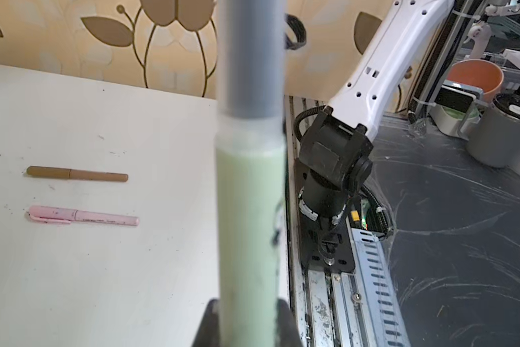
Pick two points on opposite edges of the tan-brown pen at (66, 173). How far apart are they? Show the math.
Real size ≈ 14.2 cm
Edge pixels: (25, 171), (128, 177)
Apparent size = √((128 − 25)² + (177 − 171)²) = 103 px
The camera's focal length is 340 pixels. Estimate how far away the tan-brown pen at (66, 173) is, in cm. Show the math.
Depth = focal length × real size ÷ apparent size = 340 × 14.2 ÷ 103 = 46.9 cm
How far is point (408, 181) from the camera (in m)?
0.586
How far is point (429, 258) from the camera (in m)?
0.463
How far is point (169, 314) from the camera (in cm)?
36.2
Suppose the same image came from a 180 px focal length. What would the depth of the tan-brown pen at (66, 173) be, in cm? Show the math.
Depth = focal length × real size ÷ apparent size = 180 × 14.2 ÷ 103 = 24.8 cm
